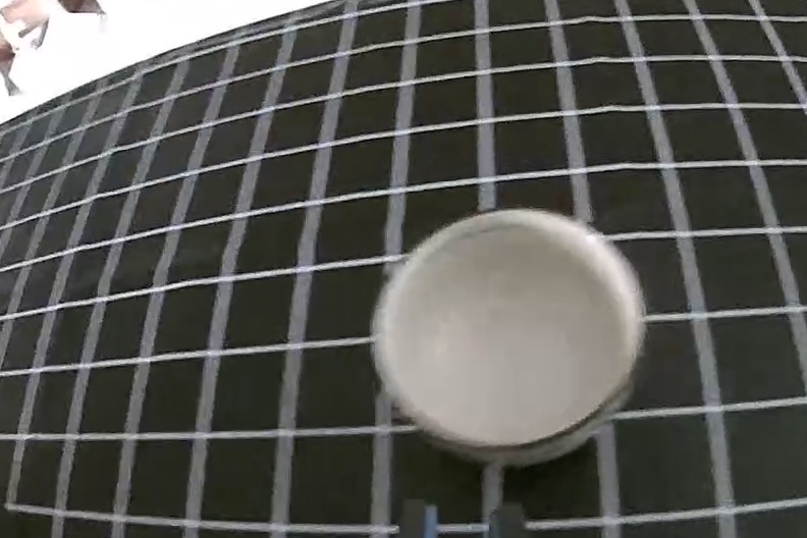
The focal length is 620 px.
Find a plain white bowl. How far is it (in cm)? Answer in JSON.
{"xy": [509, 327], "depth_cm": 25.1}
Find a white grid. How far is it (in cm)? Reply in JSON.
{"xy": [600, 19], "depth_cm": 37.7}
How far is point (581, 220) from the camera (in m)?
0.315
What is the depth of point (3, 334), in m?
0.370
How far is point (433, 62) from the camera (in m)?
0.385
